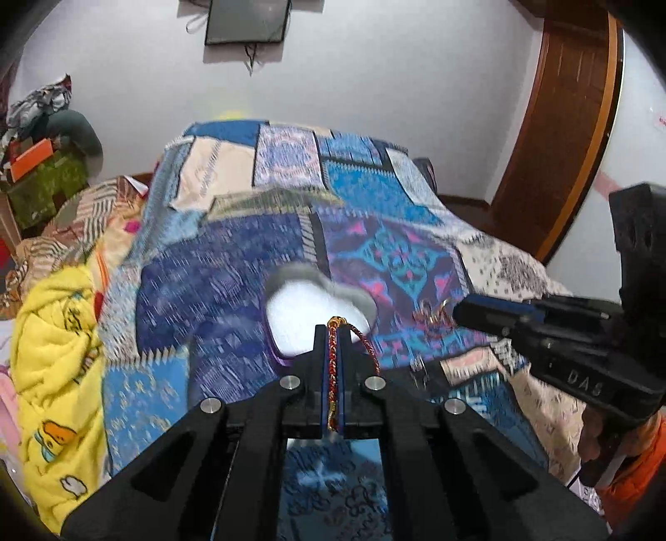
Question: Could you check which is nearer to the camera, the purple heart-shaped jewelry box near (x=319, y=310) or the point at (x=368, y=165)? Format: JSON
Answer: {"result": "purple heart-shaped jewelry box near (x=319, y=310)"}

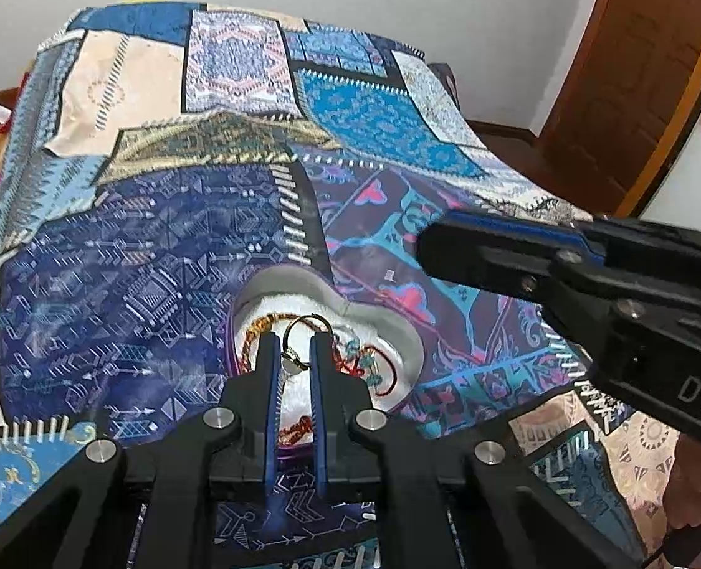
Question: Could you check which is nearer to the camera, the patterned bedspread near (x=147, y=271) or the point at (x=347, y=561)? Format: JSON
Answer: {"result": "point at (x=347, y=561)"}

